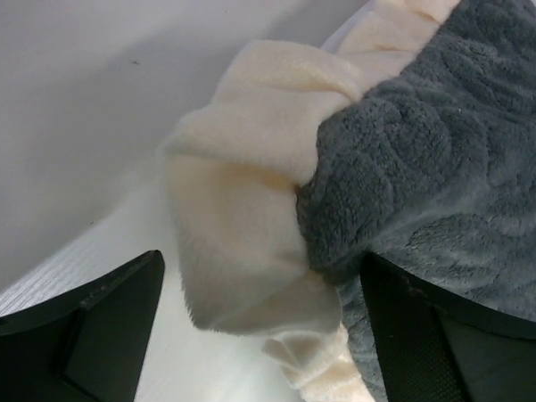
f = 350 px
> does the gripper's pointing line pass within 30 mm of the grey plush
Reply YES or NO.
NO.
> Along the tool's pointing axis, how far past the tip is the grey plush in millimeters? Digits only.
16
